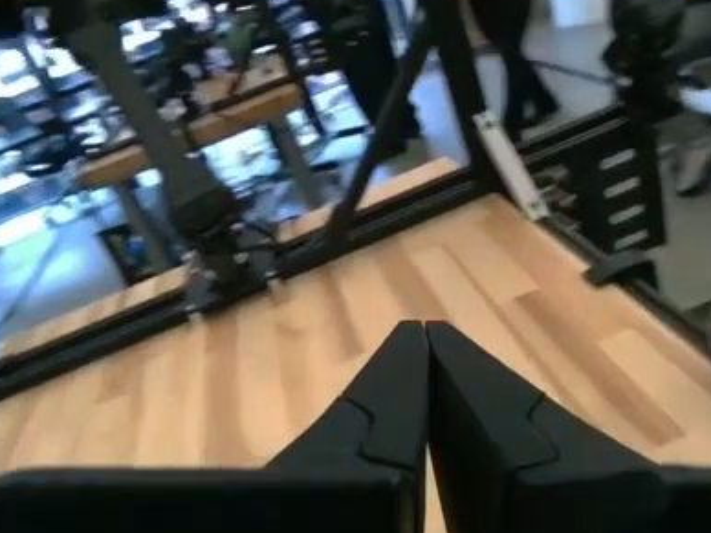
more distant of the surface at column 116, row 259 / the surface at column 352, row 15 = surface at column 116, row 259
d(the surface at column 394, row 413, the surface at column 334, row 30) (centimetres) = 212
est. distance the surface at column 134, row 242 to the surface at column 352, row 15 (centimetres) = 144
the surface at column 394, row 413 observed depth (centimetres) = 7
estimated depth of the surface at column 134, row 242 (centimetres) = 272
the surface at column 77, row 284 z-depth (centimetres) = 365
3D distance between the surface at column 77, row 284 and the surface at column 116, row 259 (centimetres) = 104
closer: the surface at column 334, row 30 or the surface at column 499, row 312 = surface at column 499, row 312
